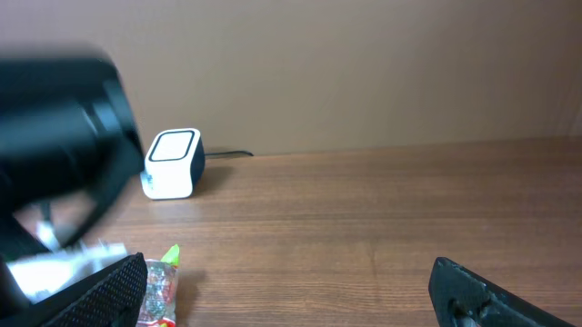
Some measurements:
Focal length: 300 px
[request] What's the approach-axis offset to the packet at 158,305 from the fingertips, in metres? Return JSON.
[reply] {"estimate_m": 0.128}
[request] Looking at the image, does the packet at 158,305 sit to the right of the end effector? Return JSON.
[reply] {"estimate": false}
